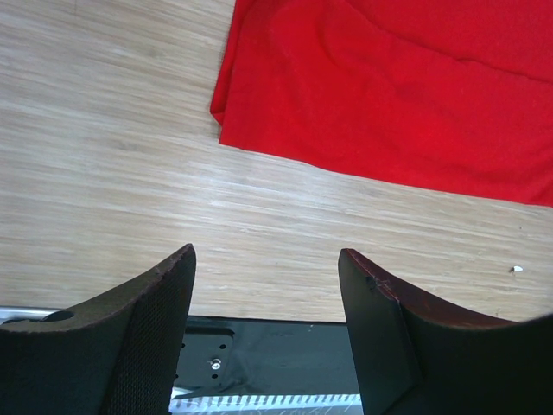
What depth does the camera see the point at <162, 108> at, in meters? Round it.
0.25 meters
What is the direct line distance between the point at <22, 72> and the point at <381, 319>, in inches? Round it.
10 inches
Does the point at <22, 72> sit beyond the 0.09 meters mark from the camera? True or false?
true
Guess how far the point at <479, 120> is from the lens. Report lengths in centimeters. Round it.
32 centimeters
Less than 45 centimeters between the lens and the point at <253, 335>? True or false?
true
